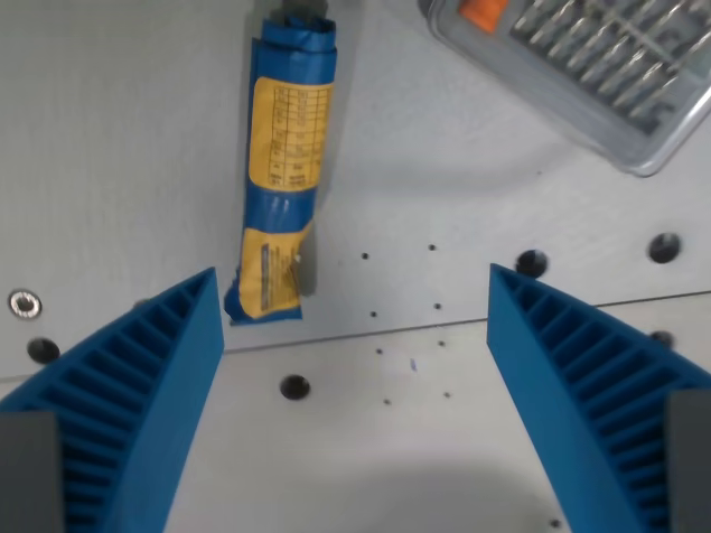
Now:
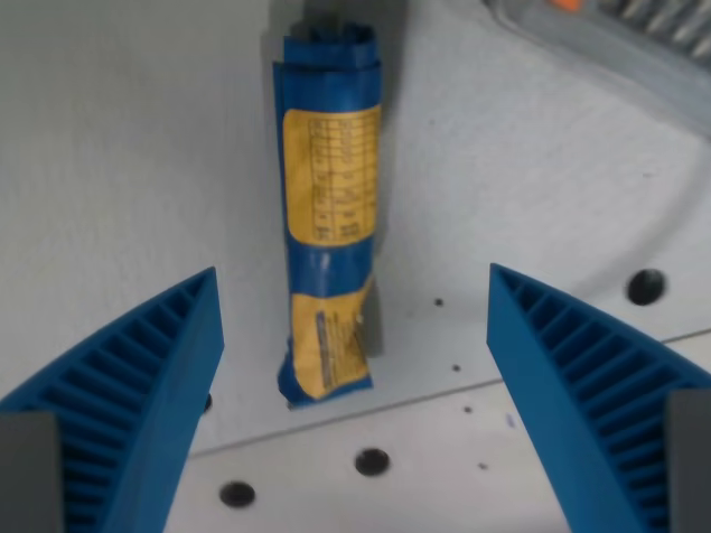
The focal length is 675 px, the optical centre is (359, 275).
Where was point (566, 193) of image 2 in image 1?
[474, 178]
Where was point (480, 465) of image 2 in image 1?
[385, 401]
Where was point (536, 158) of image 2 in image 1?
[454, 146]
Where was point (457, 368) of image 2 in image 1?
[374, 315]
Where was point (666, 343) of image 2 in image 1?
hidden
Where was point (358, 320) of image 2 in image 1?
[296, 259]
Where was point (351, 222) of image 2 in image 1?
[298, 173]
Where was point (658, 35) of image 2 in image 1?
[556, 61]
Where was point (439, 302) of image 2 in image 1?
[365, 256]
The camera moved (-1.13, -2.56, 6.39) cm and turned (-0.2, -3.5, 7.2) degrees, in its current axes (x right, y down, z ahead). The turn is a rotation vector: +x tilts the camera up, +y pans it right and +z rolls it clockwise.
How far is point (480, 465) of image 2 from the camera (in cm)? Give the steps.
Match in image 1: (385, 401)
Lens distortion: small
Corrected for the turn = (385, 401) rotated by (0.2, 3.5, -7.2) degrees = (442, 392)
Shift in y = 392 - 465 = -73 px
Pixels from centre = 392 - 275 = 117 px
Depth = (focal length · move down - pixels from centre · move ahead) / shift = (675 · (-2.56) - 117 · 6.39) / (-73) = (-1728 - 747.63) / (-73) = -2475.63 / (-73) = 33.9 cm
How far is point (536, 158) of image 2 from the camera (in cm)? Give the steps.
Match in image 1: (454, 146)
Lens distortion: small
Corrected for the turn = (454, 146) rotated by (0.2, 3.5, -7.2) degrees = (479, 129)
Shift in x = 479 - 536 = -57 px
Pixels from centre = 479 - 359 = 120 px
Depth = (focal length · move right - pixels from centre · move ahead) / shift = (675 · (-1.13) - 120 · 6.39) / (-57) = (-762.75 - 766.8) / (-57) = -1529.55 / (-57) = 26.8 cm
